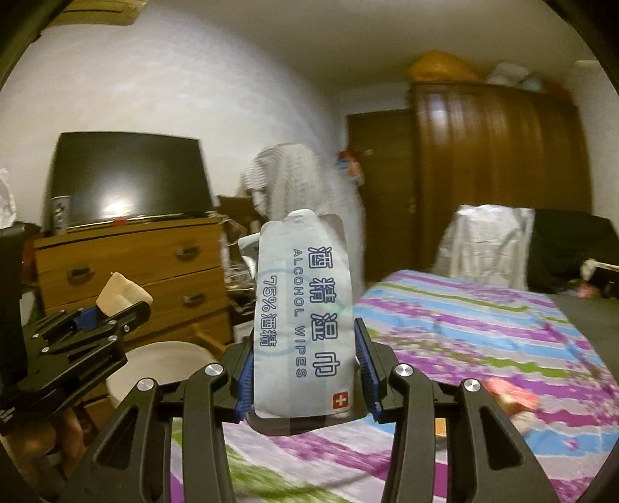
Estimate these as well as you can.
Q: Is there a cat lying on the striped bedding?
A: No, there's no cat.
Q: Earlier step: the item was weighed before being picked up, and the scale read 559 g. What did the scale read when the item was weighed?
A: 559 g
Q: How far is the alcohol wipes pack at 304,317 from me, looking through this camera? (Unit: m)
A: 0.097 meters
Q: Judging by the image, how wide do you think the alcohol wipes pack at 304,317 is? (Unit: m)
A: 0.042 meters
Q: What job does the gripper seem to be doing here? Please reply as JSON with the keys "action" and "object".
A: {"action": "holding up or moving", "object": "pack of alcohol wipes"}
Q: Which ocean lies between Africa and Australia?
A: The Indian Ocean
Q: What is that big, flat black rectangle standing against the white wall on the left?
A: It is a flat-screen television.
